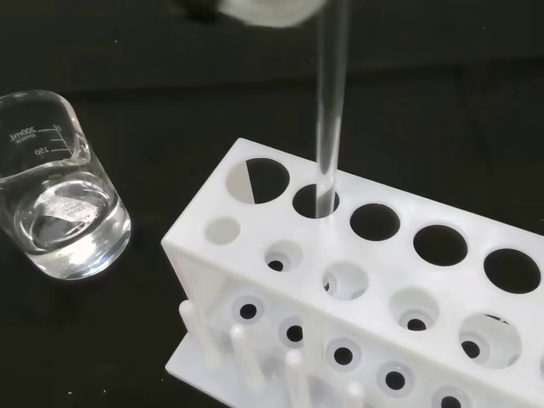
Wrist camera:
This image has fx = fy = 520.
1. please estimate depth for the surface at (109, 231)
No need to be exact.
0.32 m
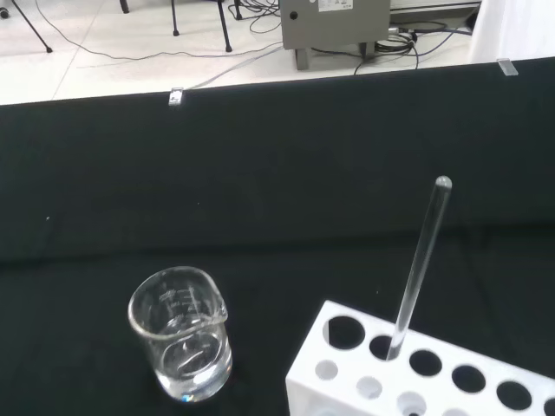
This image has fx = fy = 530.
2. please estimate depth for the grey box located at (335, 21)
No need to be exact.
2.19 m
